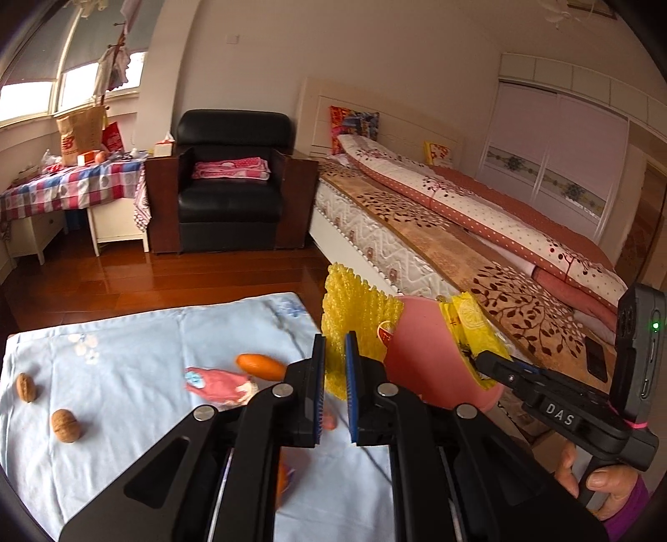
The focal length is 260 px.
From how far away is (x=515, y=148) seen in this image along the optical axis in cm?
216.6

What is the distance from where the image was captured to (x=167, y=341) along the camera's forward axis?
264mm

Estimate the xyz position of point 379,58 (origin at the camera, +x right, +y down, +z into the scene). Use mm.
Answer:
(383, -1829, 1575)

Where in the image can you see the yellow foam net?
(354, 313)

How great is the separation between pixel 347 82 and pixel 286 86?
498 millimetres

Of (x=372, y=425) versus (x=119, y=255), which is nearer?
(x=372, y=425)

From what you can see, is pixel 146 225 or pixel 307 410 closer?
pixel 307 410

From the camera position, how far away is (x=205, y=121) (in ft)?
4.315

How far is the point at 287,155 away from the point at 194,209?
0.570 meters

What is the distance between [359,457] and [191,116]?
191.4 cm

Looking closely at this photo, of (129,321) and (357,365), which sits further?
(129,321)

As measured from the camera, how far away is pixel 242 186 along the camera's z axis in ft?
4.122

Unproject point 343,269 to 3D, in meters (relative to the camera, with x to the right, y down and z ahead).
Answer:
(0.006, -0.004, 0.164)

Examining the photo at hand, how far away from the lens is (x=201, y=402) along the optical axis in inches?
8.68

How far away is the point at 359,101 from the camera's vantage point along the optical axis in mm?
1656

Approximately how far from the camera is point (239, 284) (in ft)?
3.838

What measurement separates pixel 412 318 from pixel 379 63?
2.255 meters

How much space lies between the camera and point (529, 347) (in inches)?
16.64
